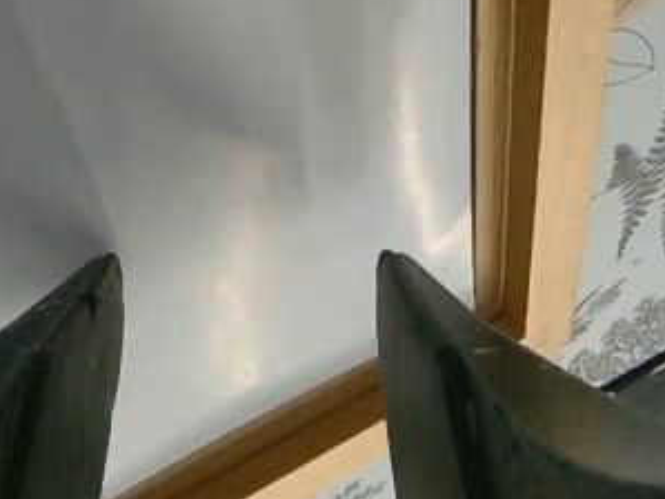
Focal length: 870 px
Query: At what distance from the camera does the spot at pixel (x=272, y=226) appear?
Result: approximately 16.2 cm
Query: At what distance from the camera does the spot at pixel (x=185, y=375) appear?
Result: approximately 17.8 cm
Query: At what distance from the camera does the spot at pixel (x=657, y=281) appear?
Result: approximately 28.4 cm
Query: At what distance from the camera does the spot at pixel (x=505, y=132) appear?
Result: approximately 17.6 cm
Query: At what distance from the camera does the spot at pixel (x=350, y=148) appear?
Result: approximately 16.1 cm
Query: At what distance from the camera does the spot at pixel (x=45, y=90) appear?
Result: approximately 12.7 cm
Query: More than 30 cm between the camera and the spot at pixel (x=432, y=246)? Reply YES or NO.
Result: NO
